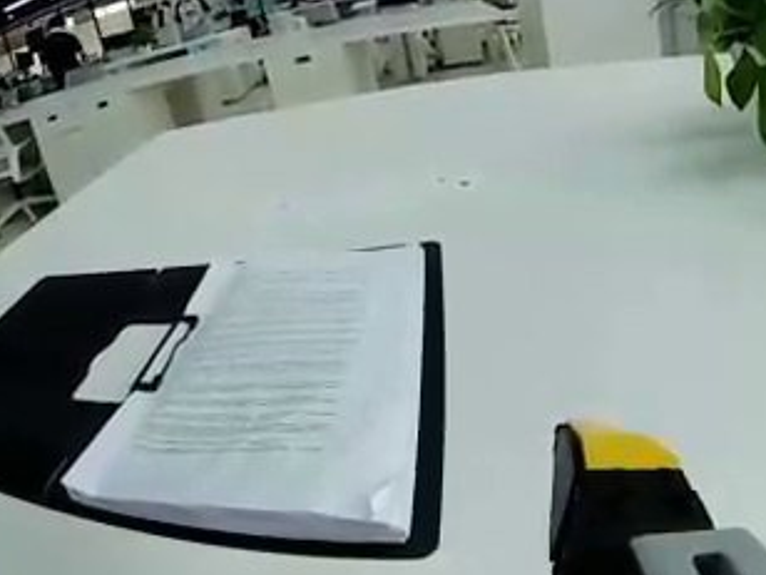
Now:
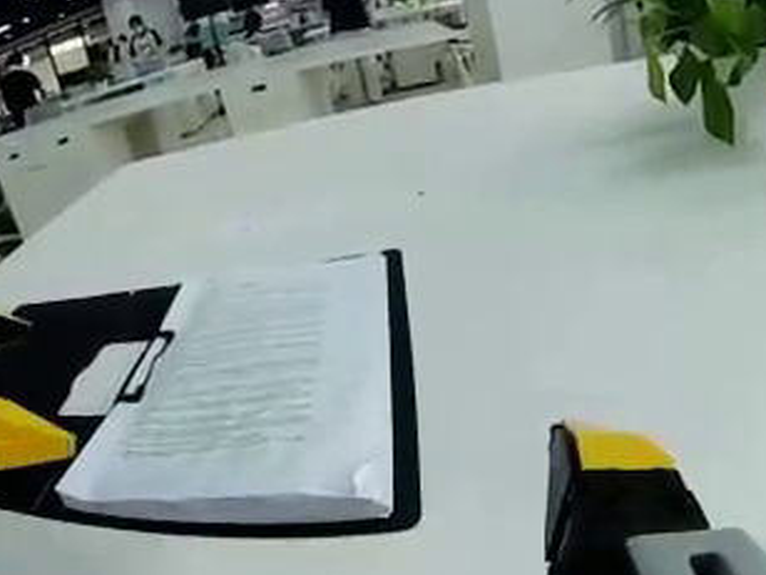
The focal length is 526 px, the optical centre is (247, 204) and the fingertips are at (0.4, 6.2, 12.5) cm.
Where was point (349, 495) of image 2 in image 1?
[365, 519]
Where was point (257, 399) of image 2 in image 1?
[279, 401]
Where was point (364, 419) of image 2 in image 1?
[388, 432]
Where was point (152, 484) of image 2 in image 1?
[164, 484]
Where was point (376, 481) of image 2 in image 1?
[394, 505]
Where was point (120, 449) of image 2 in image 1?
[133, 442]
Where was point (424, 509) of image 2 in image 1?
[441, 537]
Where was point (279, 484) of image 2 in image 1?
[294, 498]
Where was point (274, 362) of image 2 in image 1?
[300, 360]
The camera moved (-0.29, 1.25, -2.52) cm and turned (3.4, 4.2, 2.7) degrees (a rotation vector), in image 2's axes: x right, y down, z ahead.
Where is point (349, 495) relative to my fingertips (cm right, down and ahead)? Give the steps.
Same point in image 1: (365, 519)
Lens distortion: too large to triangulate
Estimated depth ~ 24.4 cm
Right of the camera ~ 5.4 cm
Down from the camera ~ 15.4 cm
From the fingertips = (right, down, depth) - fingertips = (5.4, 15.4, 24.4) - (0.4, 6.2, 12.5) = (5.0, 9.2, 11.9) cm
If I closed now, would that point be between the fingertips? no
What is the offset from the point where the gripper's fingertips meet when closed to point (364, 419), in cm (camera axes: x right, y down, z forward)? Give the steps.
Same point in image 1: (388, 432)
Lens distortion: too large to triangulate
Estimated depth ~ 30.0 cm
Right of the camera ~ 7.2 cm
Down from the camera ~ 13.2 cm
From the fingertips = (right, down, depth) - fingertips = (7.2, 13.2, 30.0) - (0.4, 6.2, 12.5) = (6.8, 7.0, 17.5) cm
If I closed now, would that point be between the fingertips? no
